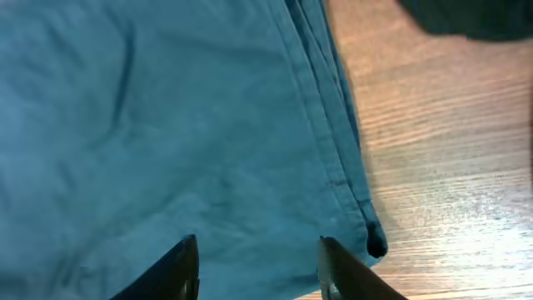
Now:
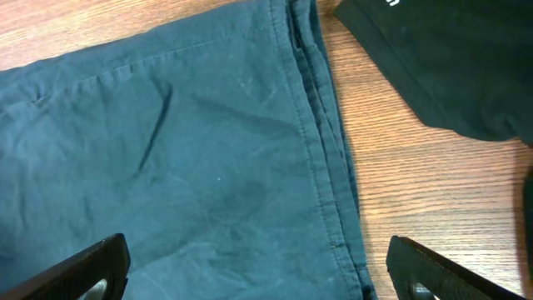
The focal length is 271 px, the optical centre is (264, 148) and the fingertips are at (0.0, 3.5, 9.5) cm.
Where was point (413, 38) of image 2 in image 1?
out of view
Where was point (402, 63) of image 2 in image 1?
out of view
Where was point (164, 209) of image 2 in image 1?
[146, 164]
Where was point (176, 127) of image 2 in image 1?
[146, 71]
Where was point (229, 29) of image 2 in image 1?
out of view
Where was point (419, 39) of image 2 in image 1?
out of view
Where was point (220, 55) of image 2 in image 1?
out of view
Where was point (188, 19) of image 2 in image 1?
out of view
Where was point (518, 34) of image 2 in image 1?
out of view
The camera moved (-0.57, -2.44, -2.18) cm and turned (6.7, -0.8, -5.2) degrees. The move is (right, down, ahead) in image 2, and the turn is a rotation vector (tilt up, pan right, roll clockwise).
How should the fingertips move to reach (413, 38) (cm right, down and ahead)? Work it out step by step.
In image 1: out of view, so can't triangulate
Depth ≈ 18.5 cm
Right of the camera ≈ 10.3 cm
Down from the camera ≈ -7.6 cm
Offset = (right, down, depth) - fingertips = (10.3, -7.6, 18.5) - (0.0, 3.5, 9.5) = (10.3, -11.1, 9.0) cm
Would closing now pinch that exact spot? no
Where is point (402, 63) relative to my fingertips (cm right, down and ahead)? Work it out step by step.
In image 1: out of view, so can't triangulate
Depth ≈ 19.1 cm
Right of the camera ≈ 9.9 cm
Down from the camera ≈ -6.1 cm
Offset = (right, down, depth) - fingertips = (9.9, -6.1, 19.1) - (0.0, 3.5, 9.5) = (9.9, -9.6, 9.6) cm
Would closing now pinch that exact spot? no
